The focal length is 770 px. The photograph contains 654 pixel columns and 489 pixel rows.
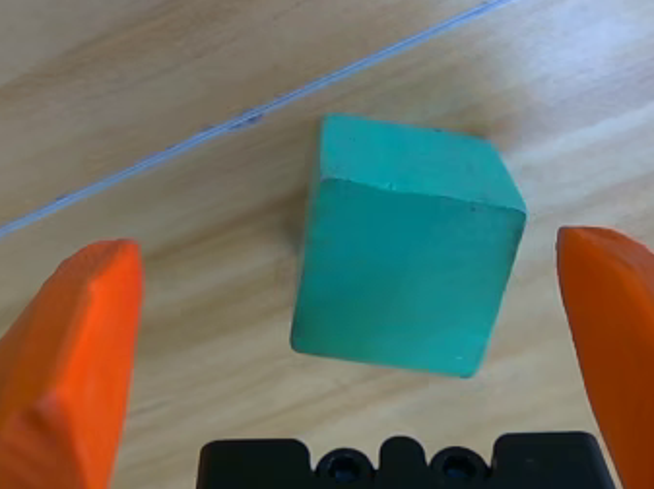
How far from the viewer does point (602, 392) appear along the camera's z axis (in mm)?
126

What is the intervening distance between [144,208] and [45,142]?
28 millimetres

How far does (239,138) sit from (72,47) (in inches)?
1.70

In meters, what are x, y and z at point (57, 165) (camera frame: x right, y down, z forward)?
(-0.066, -0.019, 0.184)

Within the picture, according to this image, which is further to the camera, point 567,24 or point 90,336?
point 567,24

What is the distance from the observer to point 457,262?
0.150 metres

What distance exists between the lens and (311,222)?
0.486 feet

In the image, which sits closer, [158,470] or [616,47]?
[616,47]

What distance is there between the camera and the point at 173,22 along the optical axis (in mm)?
168

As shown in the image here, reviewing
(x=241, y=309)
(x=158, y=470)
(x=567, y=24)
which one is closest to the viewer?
(x=567, y=24)

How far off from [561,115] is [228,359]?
0.352 ft

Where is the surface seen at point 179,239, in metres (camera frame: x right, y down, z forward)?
(-0.037, -0.001, 0.193)

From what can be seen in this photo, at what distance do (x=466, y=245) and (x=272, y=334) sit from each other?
0.075 m

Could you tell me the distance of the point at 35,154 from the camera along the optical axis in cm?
18.2

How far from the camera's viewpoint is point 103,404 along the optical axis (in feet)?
0.363

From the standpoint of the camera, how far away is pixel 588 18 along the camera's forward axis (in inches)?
6.60

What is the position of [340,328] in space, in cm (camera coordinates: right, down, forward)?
(0.3, 1.7, 15.8)

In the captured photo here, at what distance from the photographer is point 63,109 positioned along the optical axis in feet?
0.582

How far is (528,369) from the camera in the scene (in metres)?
0.211

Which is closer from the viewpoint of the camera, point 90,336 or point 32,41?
point 90,336

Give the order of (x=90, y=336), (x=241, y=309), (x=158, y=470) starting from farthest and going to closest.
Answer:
1. (x=158, y=470)
2. (x=241, y=309)
3. (x=90, y=336)

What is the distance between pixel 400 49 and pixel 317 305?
0.061 m

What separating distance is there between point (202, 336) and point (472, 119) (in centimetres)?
9.1
